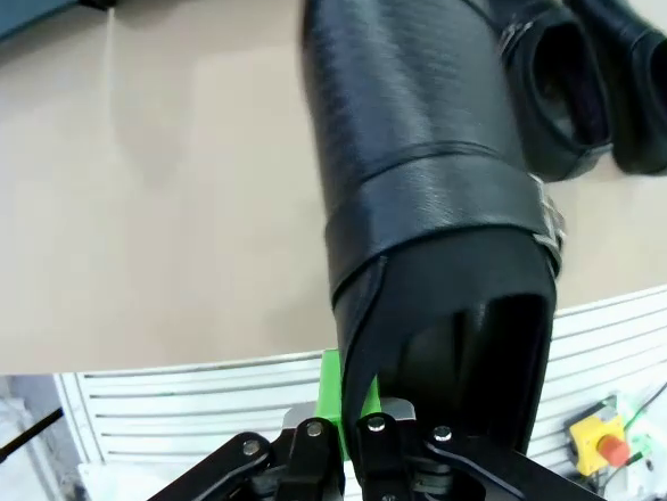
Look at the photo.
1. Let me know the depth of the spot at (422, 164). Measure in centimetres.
10.0 cm
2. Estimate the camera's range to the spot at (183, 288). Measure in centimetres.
34.7 cm
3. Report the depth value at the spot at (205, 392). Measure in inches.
19.4 in
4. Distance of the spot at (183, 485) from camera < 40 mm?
No
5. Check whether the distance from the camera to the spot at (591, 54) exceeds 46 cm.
No
